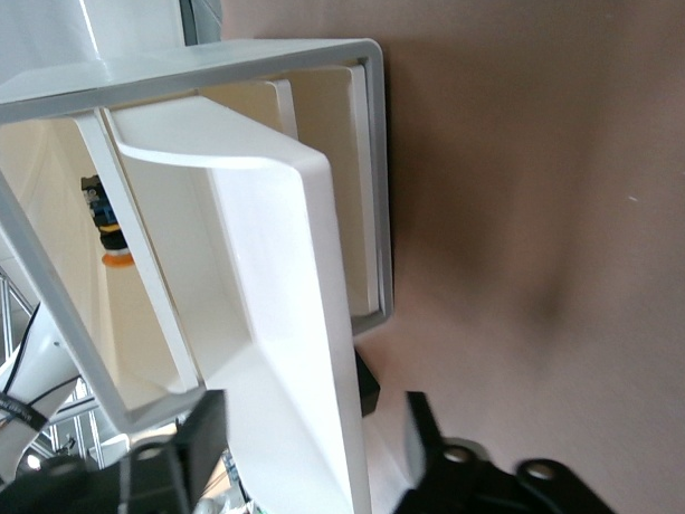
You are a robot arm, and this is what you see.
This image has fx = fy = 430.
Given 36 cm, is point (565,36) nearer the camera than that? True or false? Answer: True
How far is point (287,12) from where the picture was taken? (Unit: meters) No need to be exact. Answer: 0.49 m
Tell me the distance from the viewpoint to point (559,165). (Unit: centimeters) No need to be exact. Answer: 24 cm
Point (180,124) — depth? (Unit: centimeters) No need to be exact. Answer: 22 cm
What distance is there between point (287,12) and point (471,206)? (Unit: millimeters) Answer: 332 mm
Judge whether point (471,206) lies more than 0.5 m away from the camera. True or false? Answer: False
